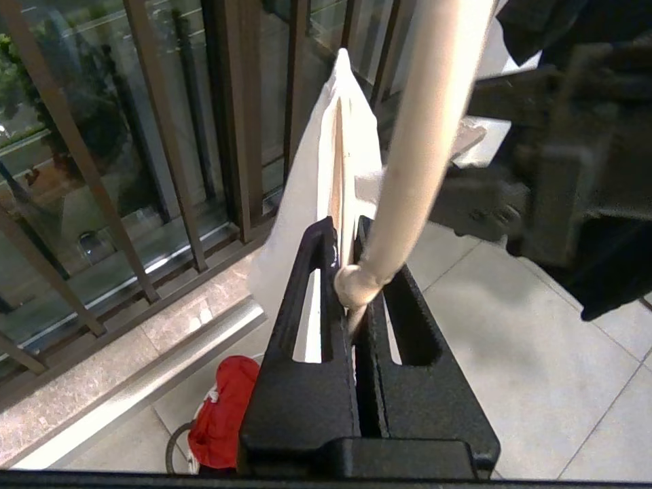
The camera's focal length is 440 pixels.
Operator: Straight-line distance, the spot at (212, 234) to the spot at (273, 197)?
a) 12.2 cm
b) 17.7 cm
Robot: b
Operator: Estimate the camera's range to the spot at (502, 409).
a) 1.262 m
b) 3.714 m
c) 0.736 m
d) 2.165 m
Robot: a
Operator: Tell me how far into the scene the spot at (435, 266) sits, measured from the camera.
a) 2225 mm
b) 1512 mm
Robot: b
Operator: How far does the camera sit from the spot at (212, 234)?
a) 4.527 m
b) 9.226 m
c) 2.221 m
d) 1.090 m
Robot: d
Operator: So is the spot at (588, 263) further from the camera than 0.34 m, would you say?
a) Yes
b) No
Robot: a
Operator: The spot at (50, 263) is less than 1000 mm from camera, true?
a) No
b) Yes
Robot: b
